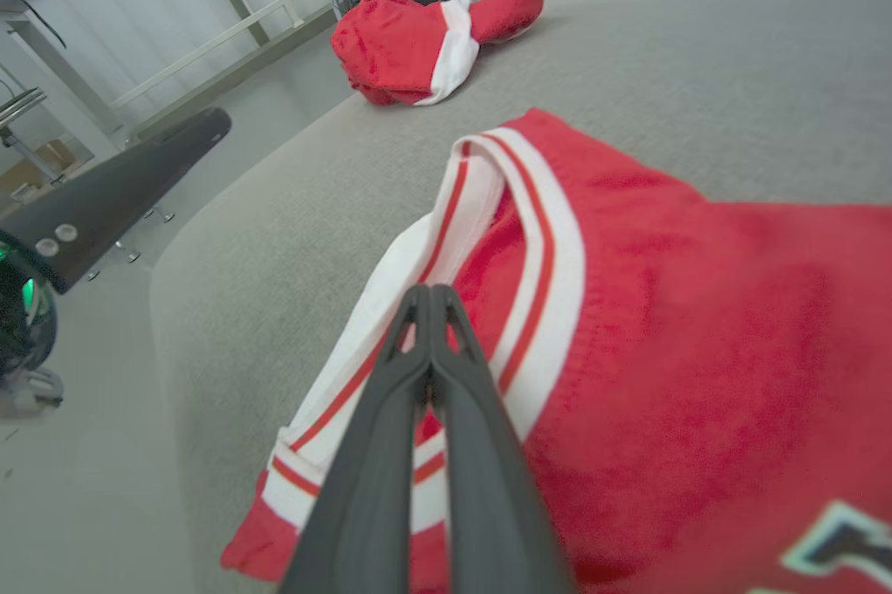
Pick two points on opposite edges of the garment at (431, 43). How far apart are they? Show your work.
Real size ≈ 16.4 cm
Endpoints: (339, 57), (525, 29)
Size in the image = √((525 − 339)² + (57 − 29)²) = 188 px
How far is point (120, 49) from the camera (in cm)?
199.5
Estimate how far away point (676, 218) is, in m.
0.116
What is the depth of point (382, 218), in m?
0.243
